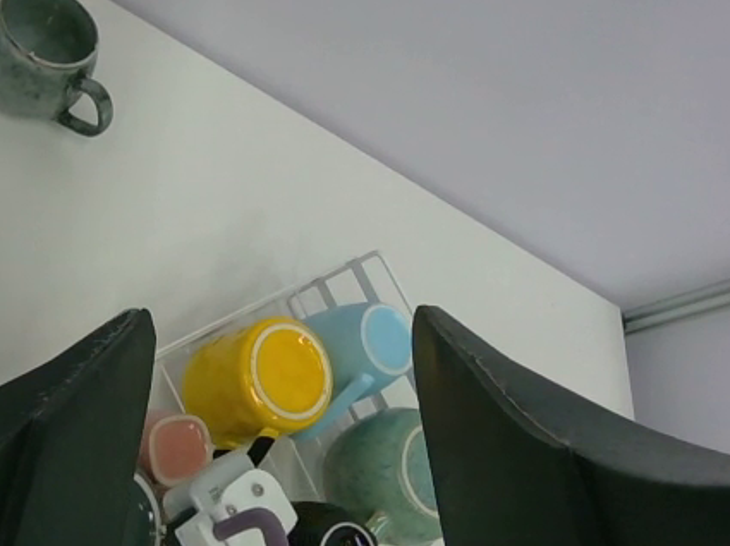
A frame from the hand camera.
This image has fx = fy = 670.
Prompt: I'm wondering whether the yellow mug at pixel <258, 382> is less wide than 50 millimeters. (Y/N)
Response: N

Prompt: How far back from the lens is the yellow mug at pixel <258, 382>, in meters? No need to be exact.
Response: roughly 0.46 meters

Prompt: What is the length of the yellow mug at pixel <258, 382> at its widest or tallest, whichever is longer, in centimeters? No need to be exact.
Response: roughly 11 centimeters

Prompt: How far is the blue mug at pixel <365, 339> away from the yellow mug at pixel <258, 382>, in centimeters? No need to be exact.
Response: roughly 9 centimeters

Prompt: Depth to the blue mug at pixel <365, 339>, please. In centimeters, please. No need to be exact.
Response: roughly 51 centimeters

